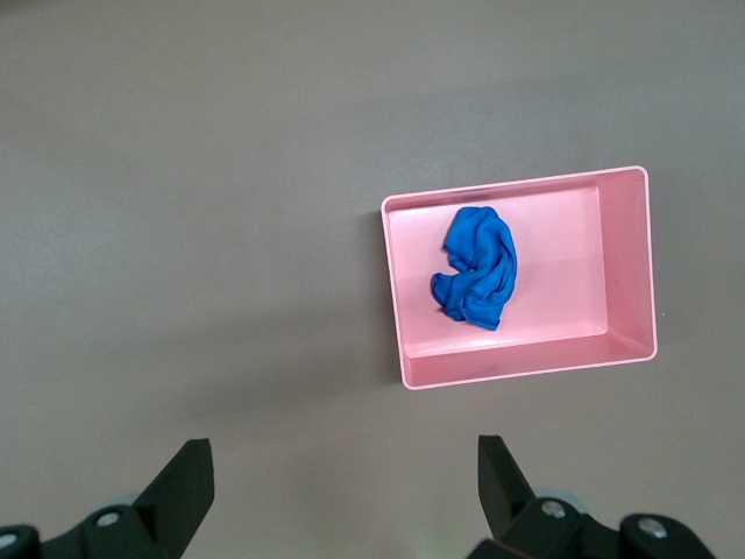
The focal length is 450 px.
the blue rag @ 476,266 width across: 0.095 m
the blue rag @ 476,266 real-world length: 0.157 m
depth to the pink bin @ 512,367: 0.587 m
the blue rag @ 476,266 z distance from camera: 0.613 m
